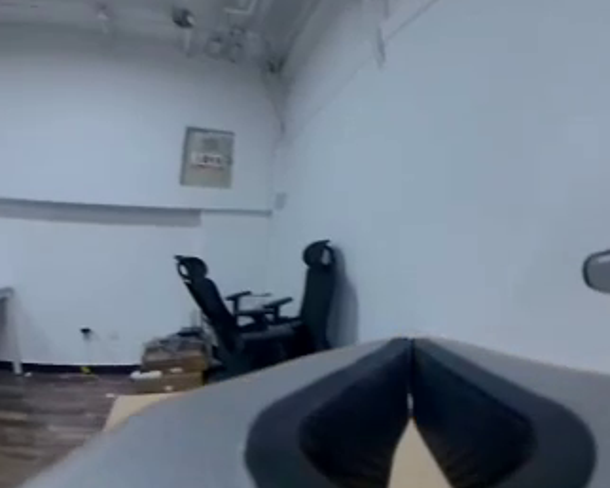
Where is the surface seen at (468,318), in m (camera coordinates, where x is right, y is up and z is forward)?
(0.511, -0.261, 0.816)

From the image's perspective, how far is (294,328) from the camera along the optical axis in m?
1.463

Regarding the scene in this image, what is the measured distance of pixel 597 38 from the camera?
13.10 inches

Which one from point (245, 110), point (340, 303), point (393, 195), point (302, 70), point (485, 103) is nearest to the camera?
point (485, 103)

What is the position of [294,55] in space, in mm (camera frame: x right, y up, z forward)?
(-178, 1654, 2265)

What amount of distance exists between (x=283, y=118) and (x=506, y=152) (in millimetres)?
2284

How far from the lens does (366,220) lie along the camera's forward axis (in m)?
1.351

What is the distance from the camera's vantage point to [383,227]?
1229mm

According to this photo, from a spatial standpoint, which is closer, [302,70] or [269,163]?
[302,70]

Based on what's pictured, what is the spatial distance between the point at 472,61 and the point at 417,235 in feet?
2.211

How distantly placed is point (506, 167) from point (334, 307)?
1284 mm

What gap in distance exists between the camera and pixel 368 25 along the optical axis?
119.4 cm

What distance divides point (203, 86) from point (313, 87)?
3.689 ft

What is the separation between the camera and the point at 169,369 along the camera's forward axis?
2.097 m

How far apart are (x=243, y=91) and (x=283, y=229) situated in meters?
1.354

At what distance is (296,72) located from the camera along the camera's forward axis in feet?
7.536

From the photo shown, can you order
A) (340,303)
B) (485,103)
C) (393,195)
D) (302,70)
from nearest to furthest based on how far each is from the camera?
(485,103)
(393,195)
(340,303)
(302,70)

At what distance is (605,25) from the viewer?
0.303m

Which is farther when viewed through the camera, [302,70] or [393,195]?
[302,70]

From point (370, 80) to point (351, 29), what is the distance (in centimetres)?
49.4

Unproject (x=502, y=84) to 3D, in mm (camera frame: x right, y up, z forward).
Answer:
(565, 476, 619)

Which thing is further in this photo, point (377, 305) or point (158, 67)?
point (158, 67)

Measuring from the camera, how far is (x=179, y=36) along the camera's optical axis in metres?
2.194
